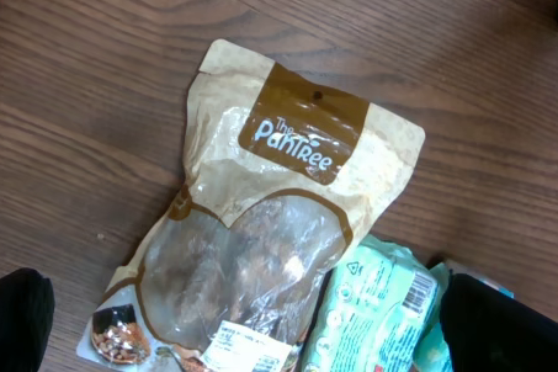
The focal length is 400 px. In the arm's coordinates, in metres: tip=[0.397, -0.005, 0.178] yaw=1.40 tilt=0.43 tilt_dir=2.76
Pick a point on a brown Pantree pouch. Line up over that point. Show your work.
Brown Pantree pouch: at (302, 155)
Going straight down, the gripper lands at: (216, 198)
Offset right in the picture: about 0.053 m
Offset up in the picture: about 0.025 m
Picture right, in the arm's axes = (cos(yaw), sin(yaw)) = (cos(1.40), sin(1.40)) = (0.170, 0.985)
Picture up, in the arm's axes = (-sin(yaw), cos(yaw)) = (-0.985, 0.170)
Move = offset right * picture right + offset up * picture up = 0.053 * (0.170, 0.985) + 0.025 * (-0.985, 0.170) = (-0.016, 0.056) m
New position = tip + move = (0.397, -0.005) + (-0.016, 0.056) = (0.381, 0.051) m
Length of the move = sqrt((-0.016)^2 + 0.056^2) = 0.058 m
Lined up to begin with (within 0.02 m)? 0.058 >= 0.02, so no
